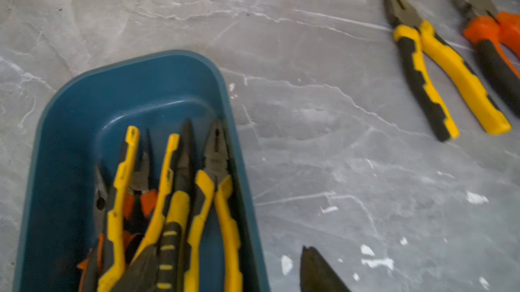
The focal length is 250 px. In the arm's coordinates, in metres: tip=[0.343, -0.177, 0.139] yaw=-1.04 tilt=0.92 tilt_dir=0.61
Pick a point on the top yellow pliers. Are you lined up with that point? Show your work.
Top yellow pliers: pixel (216, 166)
Going straight down, the gripper lands at: (238, 253)
Error right in the picture ≈ -0.018 m
Error up in the picture ≈ 0.066 m
Picture right, in the arm's axes = (cos(yaw), sin(yaw)) = (cos(-1.04), sin(-1.04)) = (0.506, -0.862)
Picture up, in the arm's axes = (-sin(yaw), cos(yaw)) = (0.862, 0.506)
Move = error right × picture right + error up × picture up = -0.018 × (0.506, -0.862) + 0.066 × (0.862, 0.506) = (0.048, 0.049) m
Goal = tip + move = (0.343, -0.177) + (0.048, 0.049) = (0.391, -0.128) m
Distance to move = √(0.048² + 0.049²) = 0.069 m
Lined up (within 0.02 m)? 0.069 ≥ 0.02, so no
